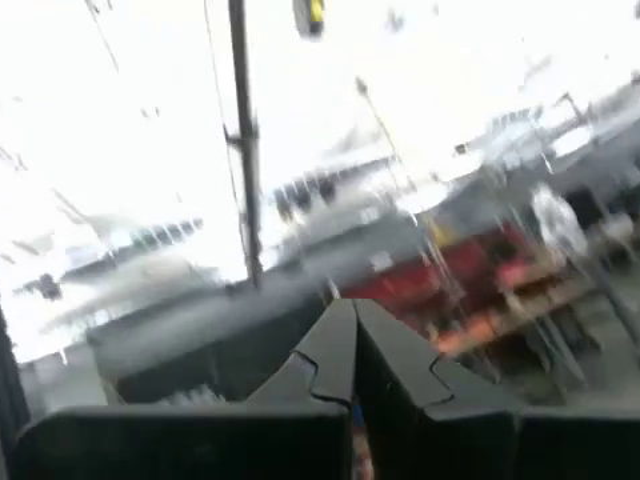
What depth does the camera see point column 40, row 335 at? Estimated at 4.038 m.
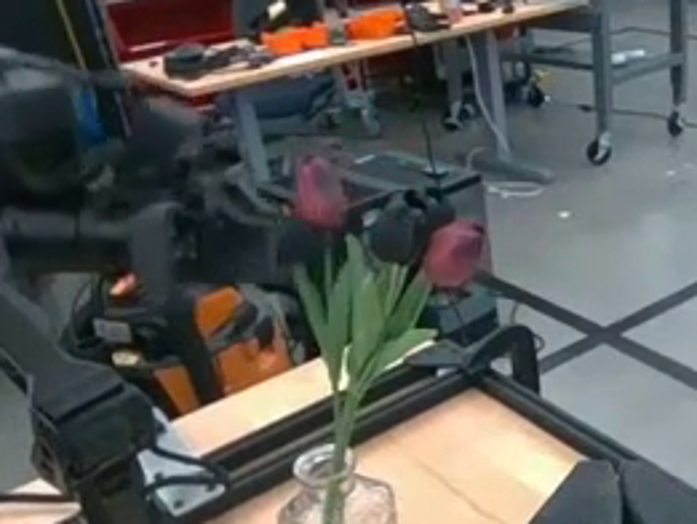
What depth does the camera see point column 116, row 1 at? Estimated at 4.429 m.
